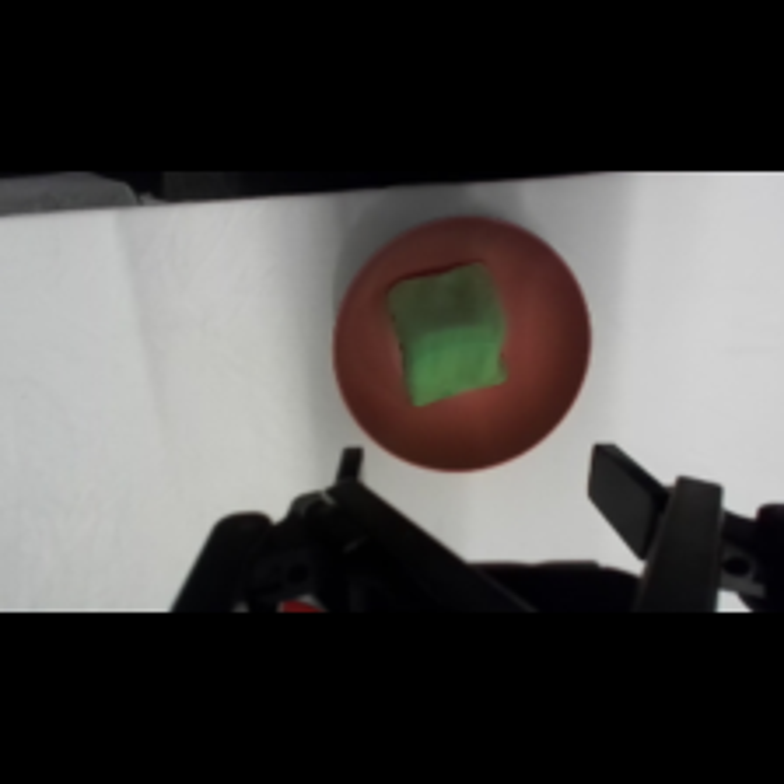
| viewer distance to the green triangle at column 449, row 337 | 293 millimeters. |
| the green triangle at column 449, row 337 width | 75 millimeters. |
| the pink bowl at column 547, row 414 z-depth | 307 millimeters. |
